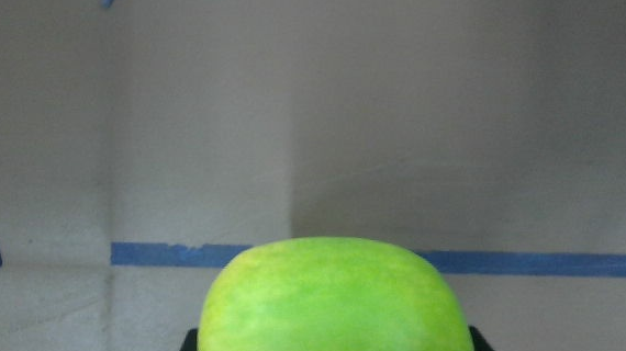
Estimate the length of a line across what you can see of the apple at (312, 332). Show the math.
Actual span ≈ 7.2 cm
Opposite edges: (199, 332), (468, 332)
Span in the image = 468 - 199 = 269 px
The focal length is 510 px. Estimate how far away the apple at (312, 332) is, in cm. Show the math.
Distance = focal length * actual span / span in the image = 510 * 7.2 / 269 = 13.7 cm
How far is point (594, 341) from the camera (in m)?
0.216
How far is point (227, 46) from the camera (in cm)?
20.0
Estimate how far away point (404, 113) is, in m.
0.203
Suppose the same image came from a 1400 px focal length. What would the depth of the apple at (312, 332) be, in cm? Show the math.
Distance = focal length * actual span / span in the image = 1400 * 7.2 / 269 = 37.5 cm
